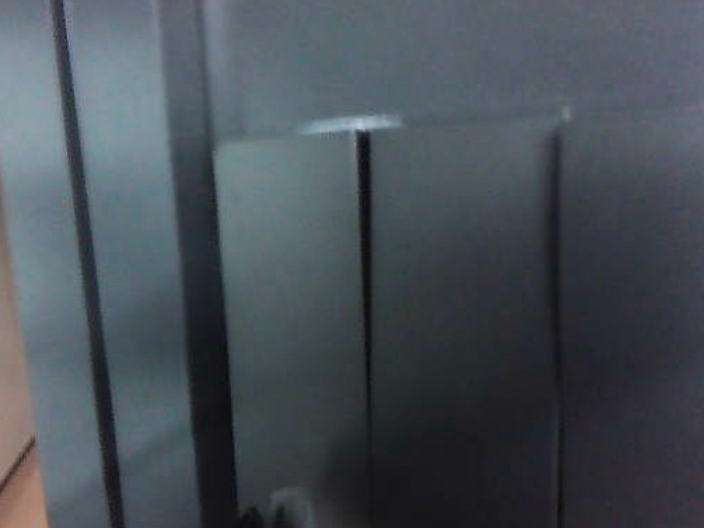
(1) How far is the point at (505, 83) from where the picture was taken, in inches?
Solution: 3.9
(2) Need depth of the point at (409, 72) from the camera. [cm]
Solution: 10.3
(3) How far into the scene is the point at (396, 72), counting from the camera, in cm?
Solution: 10.3
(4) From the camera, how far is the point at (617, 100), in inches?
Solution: 3.7
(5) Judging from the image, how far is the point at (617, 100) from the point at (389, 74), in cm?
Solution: 3.4
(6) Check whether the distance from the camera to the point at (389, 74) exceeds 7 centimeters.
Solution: Yes.
